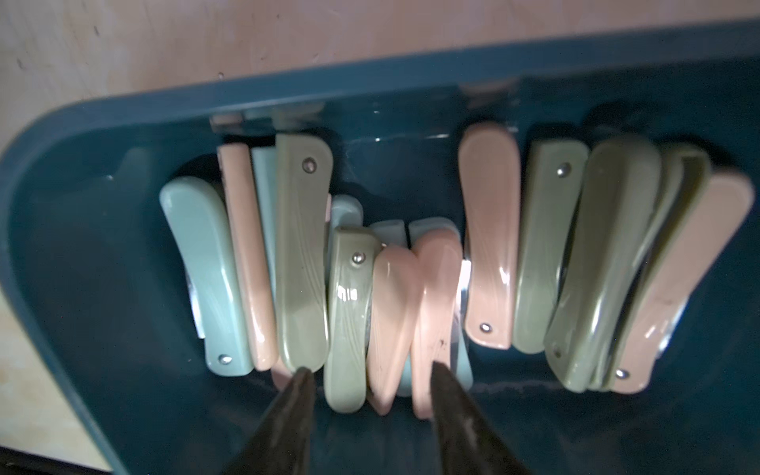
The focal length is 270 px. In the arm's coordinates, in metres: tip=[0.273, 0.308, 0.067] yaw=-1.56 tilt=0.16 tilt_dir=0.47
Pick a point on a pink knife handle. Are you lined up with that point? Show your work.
Pink knife handle: pixel (489, 154)
Spot straight below the gripper: (380, 325)
Error right in the picture ≈ 0.042 m
Error up in the picture ≈ 0.073 m
Picture right, in the arm's axes = (cos(yaw), sin(yaw)) = (cos(-1.56), sin(-1.56)) = (0.011, -1.000)
Picture up, in the arm's axes = (-sin(yaw), cos(yaw)) = (1.000, 0.011)
Move = error right · picture right + error up · picture up = 0.042 · (0.011, -1.000) + 0.073 · (1.000, 0.011) = (0.073, -0.041) m
Goal = tip + move = (0.273, 0.308) + (0.073, -0.041) = (0.346, 0.267) m
Distance to move = √(0.073² + (-0.041)²) = 0.084 m
Lined up (within 0.02 m)? 0.084 ≥ 0.02, so no
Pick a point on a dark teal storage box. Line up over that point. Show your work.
Dark teal storage box: pixel (93, 278)
Spot straight below the gripper: (380, 325)
Error right in the picture ≈ -0.099 m
Error up in the picture ≈ 0.034 m
Picture right, in the arm's axes = (cos(yaw), sin(yaw)) = (cos(-1.56), sin(-1.56)) = (0.011, -1.000)
Picture up, in the arm's axes = (-sin(yaw), cos(yaw)) = (1.000, 0.011)
Move = error right · picture right + error up · picture up = -0.099 · (0.011, -1.000) + 0.034 · (1.000, 0.011) = (0.033, 0.099) m
Goal = tip + move = (0.273, 0.308) + (0.033, 0.099) = (0.306, 0.407) m
Distance to move = √(0.033² + 0.099²) = 0.104 m
Lined up to begin with (within 0.02 m)? 0.104 ≥ 0.02, so no
